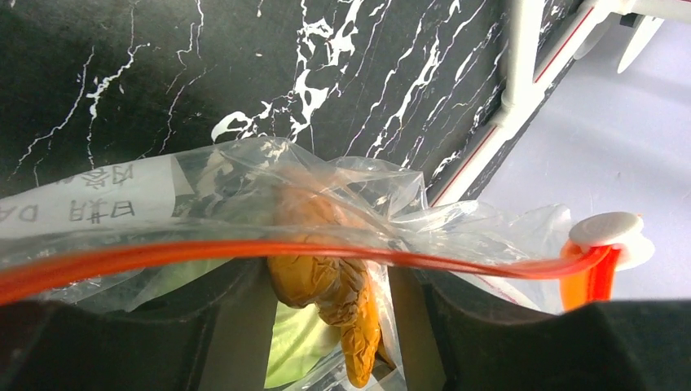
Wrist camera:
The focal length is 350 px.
The depth of pixel <230, 322> is 76 millimeters.
The camera is separated from pixel <242, 353> by 85 millimeters.
Seen from the camera, of pixel <593, 97> and pixel <409, 318> the further one is pixel <593, 97>.
Relative to the camera, pixel <615, 287> sits at a depth of 550 millimeters.
Along the optical axis, pixel <662, 297> is offset behind pixel <79, 164> by 387 millimeters.
